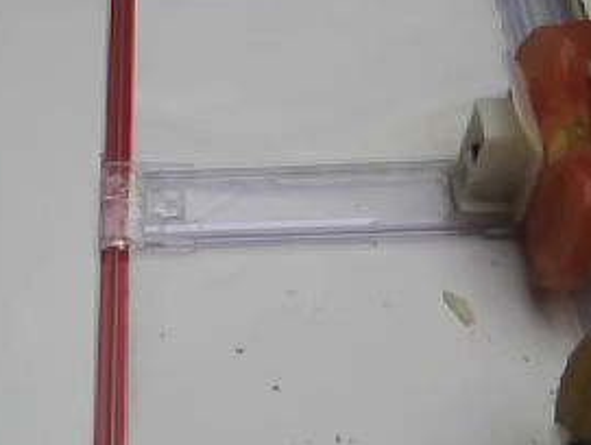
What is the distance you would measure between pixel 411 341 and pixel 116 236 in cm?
11.5

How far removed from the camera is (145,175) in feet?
1.371

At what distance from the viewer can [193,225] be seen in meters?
0.405

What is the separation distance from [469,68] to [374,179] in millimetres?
71

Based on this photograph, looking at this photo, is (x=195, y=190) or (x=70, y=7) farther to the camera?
(x=70, y=7)

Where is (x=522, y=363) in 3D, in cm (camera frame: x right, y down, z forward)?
(7.6, 4.8, 37.5)

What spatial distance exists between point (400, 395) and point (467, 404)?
2.2 centimetres

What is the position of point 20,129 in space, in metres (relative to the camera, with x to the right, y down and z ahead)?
(-0.112, -0.038, 0.429)

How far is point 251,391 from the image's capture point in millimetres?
364

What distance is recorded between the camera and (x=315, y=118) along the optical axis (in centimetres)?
43.9

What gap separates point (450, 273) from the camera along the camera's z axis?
1.298 feet

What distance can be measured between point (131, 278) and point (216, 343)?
0.138 ft

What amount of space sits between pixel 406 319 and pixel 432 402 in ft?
0.108

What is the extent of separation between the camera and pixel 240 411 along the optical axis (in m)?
0.359

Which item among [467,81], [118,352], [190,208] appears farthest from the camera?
[467,81]

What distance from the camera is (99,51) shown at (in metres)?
0.457

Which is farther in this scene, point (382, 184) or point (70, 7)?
point (70, 7)

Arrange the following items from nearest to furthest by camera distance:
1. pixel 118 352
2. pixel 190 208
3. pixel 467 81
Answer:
pixel 118 352
pixel 190 208
pixel 467 81

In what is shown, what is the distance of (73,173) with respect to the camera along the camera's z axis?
16.43 inches

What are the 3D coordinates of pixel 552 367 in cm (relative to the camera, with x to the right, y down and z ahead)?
(8.5, 4.9, 37.4)

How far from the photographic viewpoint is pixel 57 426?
0.352 metres

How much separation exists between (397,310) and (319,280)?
0.030 meters

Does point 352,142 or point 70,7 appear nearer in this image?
point 352,142
